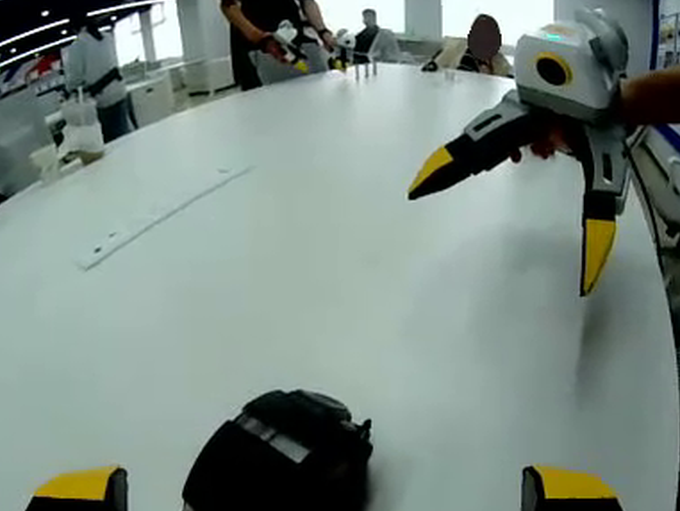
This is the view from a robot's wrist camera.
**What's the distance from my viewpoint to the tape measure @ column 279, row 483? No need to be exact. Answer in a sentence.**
The depth is 4 inches.

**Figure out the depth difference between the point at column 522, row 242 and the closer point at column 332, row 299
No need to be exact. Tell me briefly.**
Roughly 3 inches.

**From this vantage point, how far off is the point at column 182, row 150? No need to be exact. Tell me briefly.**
Roughly 29 inches.

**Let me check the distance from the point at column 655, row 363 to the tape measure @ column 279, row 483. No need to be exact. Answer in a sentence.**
My estimate is 13 inches.

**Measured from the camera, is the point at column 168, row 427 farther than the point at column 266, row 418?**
Yes.

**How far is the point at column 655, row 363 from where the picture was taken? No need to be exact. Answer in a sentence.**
It's roughly 9 inches from the lens.

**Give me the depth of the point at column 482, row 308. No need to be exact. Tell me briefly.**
12 inches.

